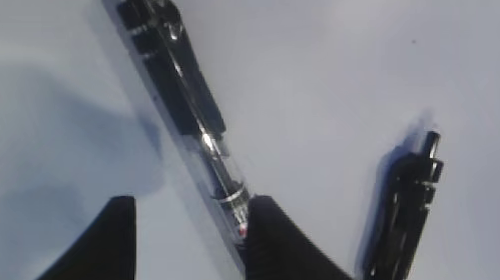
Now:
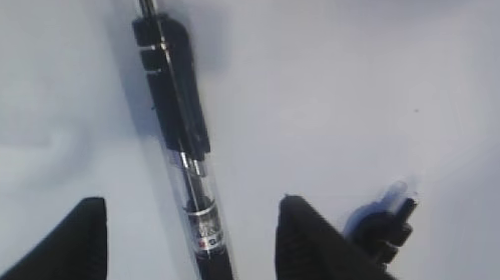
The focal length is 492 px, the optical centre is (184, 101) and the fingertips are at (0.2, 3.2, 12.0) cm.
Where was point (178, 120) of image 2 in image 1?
[185, 104]
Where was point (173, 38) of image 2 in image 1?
[162, 14]
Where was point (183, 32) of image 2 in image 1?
[172, 7]
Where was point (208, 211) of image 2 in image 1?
[239, 194]
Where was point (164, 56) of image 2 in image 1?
[158, 34]
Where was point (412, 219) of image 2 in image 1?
[437, 154]
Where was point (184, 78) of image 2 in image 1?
[183, 54]
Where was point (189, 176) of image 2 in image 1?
[212, 160]
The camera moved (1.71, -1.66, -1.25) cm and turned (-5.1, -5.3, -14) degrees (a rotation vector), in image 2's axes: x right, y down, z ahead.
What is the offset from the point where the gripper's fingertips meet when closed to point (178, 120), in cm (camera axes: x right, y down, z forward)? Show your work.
Match in image 1: (185, 104)
Lens distortion: small
Without the rotation = (185, 104) rotated by (5.1, 5.3, 14) degrees = (235, 66)
Parallax in x = 235 - 178 = 57 px
Pixels from centre = 235 - 184 = 51 px
Depth = (focal length * move right - pixels from centre * move ahead) / parallax = (492 * 1.71 - 51 * (-1.25)) / 57 = (841.32 - (-63.75)) / 57 = 905.07 / 57 = 15.9 cm
Right of the camera = (x - centre x) * depth / focal length = (178 - 184) * 15.9 / 492 = -0.2 cm
Down from the camera = (y - centre y) * depth / focal length = (120 - 101) * 15.9 / 492 = 0.6 cm
From the fingertips = (right, down, depth) - fingertips = (-0.2, 0.6, 15.9) - (0.2, 3.2, 12.0) = (-0.4, -2.6, 3.9) cm
Between the fingers? no
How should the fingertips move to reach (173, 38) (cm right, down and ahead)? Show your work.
Match in image 1: (162, 14)
Lens distortion: small
Without the rotation = (162, 14) rotated by (5.1, 5.3, 14) degrees = (235, -29)
Parallax in y = -29 - 38 = -67 px
Pixels from centre = -29 - 101 = -130 px
Depth = (focal length * move down - pixels from centre * move ahead) / parallax = (492 * (-1.66) - (-130) * (-1.25)) / (-67) = (-816.72 - 162.5) / (-67) = -979.22 / (-67) = 14.6 cm
Right of the camera = (x - centre x) * depth / focal length = (173 - 184) * 14.6 / 492 = -0.3 cm
Down from the camera = (y - centre y) * depth / focal length = (38 - 101) * 14.6 / 492 = -1.9 cm
From the fingertips = (right, down, depth) - fingertips = (-0.3, -1.9, 14.6) - (0.2, 3.2, 12.0) = (-0.5, -5.1, 2.6) cm
Between the fingers? no
